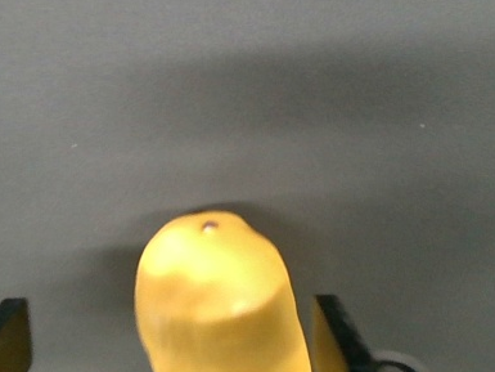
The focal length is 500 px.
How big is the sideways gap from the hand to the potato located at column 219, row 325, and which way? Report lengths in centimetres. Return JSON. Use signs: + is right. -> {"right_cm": 1.5}
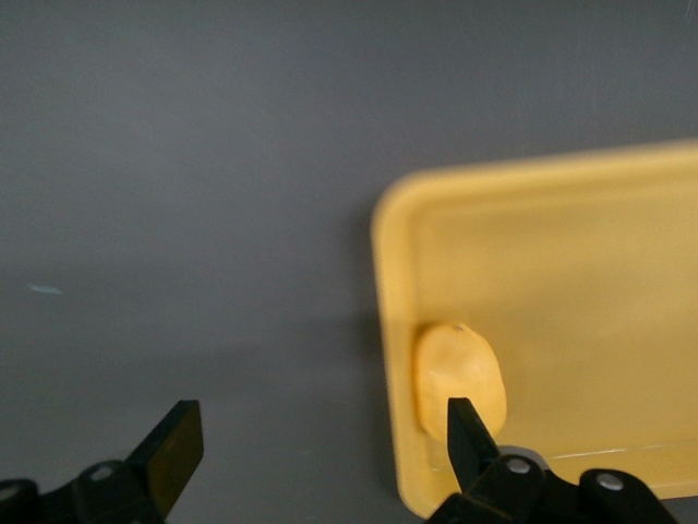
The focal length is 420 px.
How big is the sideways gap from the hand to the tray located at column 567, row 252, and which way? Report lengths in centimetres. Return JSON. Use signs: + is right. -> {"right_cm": 16.5}
